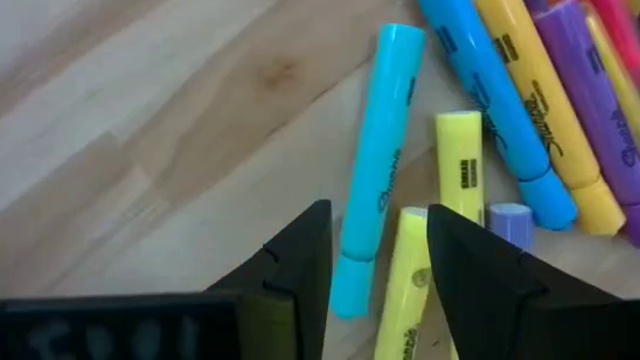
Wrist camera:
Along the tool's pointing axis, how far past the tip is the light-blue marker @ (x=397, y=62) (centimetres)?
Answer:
Around 4.9 cm forward.
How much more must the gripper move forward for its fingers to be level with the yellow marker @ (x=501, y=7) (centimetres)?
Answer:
About 5.9 cm.
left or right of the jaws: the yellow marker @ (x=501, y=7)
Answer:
right
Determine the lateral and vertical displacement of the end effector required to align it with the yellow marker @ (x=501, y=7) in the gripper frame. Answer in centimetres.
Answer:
The in-plane displacement from the gripper axis to the yellow marker @ (x=501, y=7) amounts to 4.8 cm right and 5.8 cm up.
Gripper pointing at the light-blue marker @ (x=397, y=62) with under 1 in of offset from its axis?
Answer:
No
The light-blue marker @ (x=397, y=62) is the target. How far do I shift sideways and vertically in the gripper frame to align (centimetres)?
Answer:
It's 0.8 cm right and 3.9 cm up in the gripper's frame.
